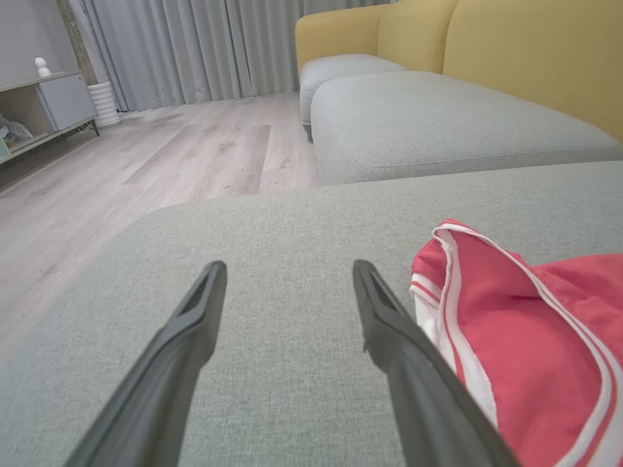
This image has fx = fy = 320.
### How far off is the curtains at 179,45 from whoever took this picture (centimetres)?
The curtains at 179,45 sits 316.7 centimetres from the camera.

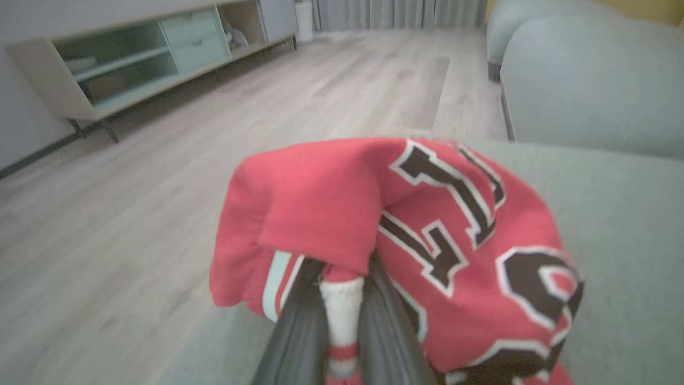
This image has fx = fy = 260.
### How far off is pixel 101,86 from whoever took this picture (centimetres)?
Pixel 101,86 sits 133.3 centimetres from the camera.

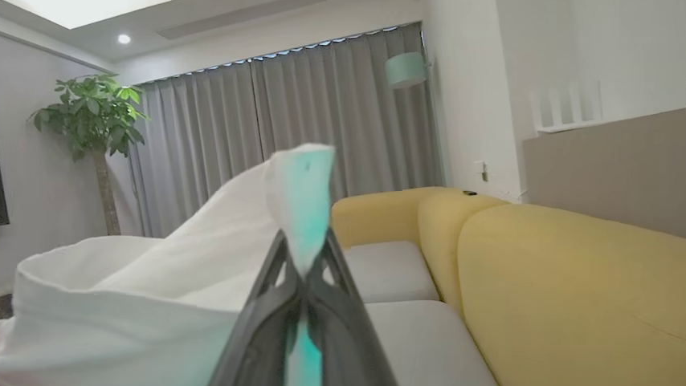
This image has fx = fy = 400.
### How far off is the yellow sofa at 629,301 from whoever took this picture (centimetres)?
The yellow sofa at 629,301 sits 50.4 centimetres from the camera.

